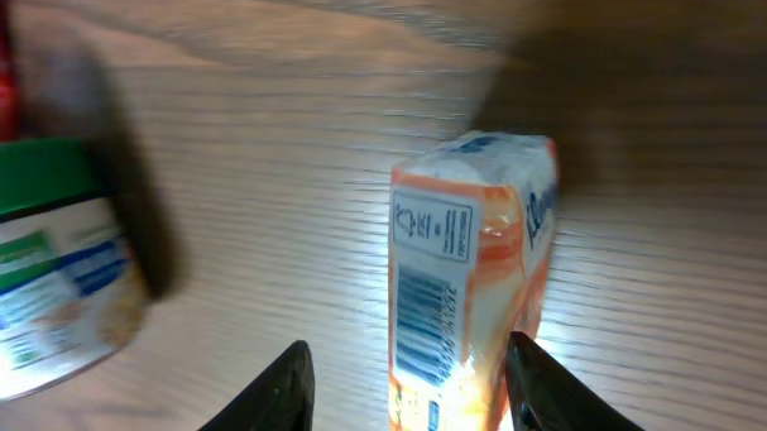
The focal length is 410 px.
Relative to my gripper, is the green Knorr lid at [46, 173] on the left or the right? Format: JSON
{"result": "left"}
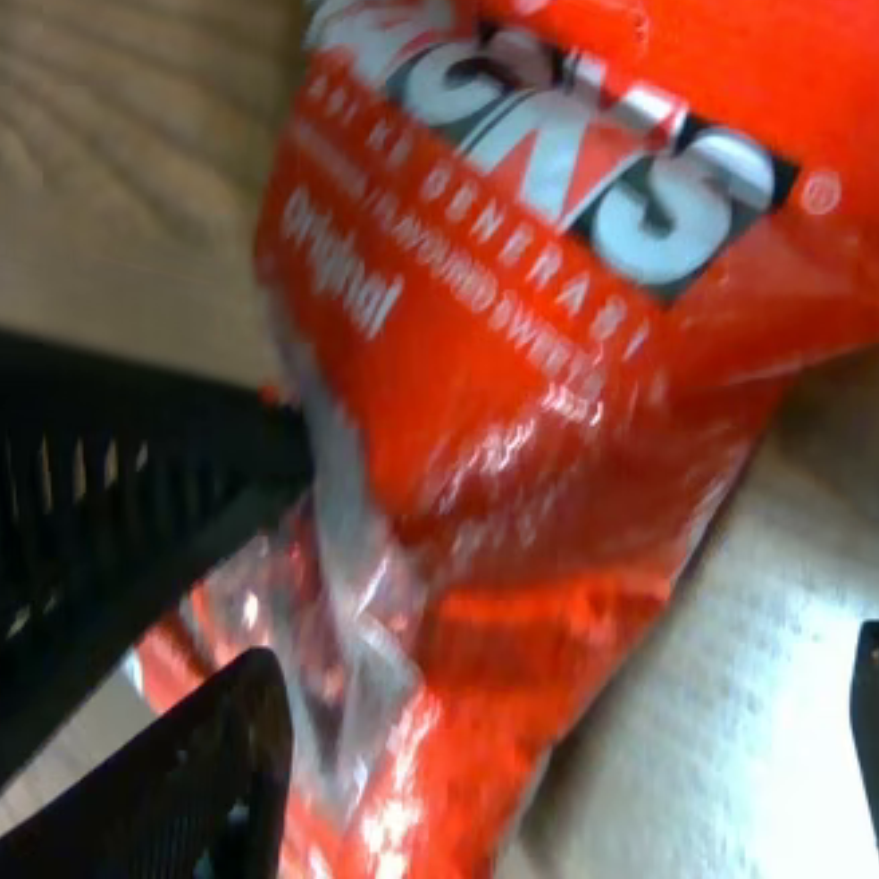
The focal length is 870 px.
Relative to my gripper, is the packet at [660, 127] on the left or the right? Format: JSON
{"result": "right"}
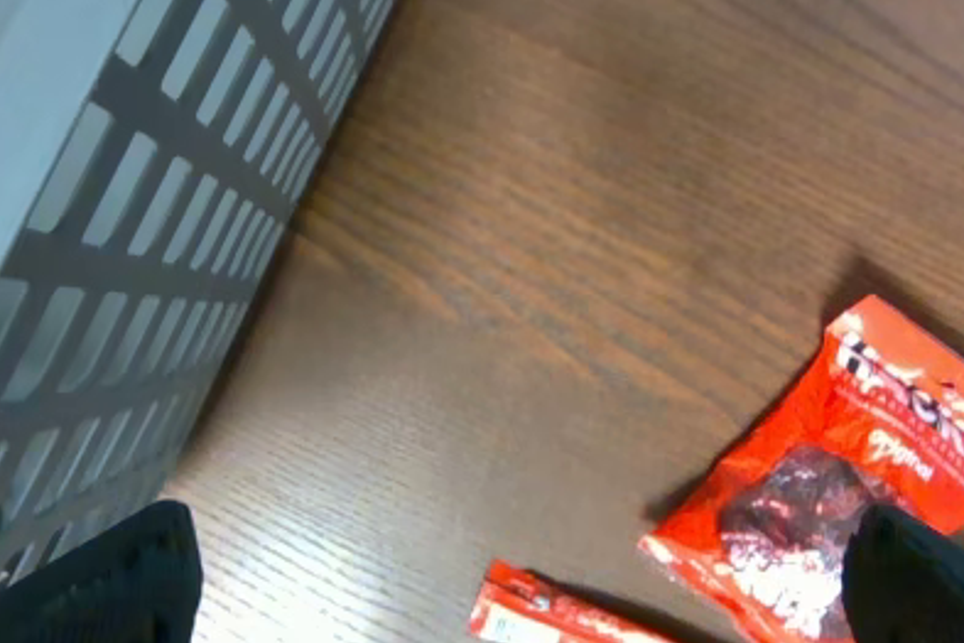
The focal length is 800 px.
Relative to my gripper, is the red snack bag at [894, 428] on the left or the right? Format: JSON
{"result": "right"}
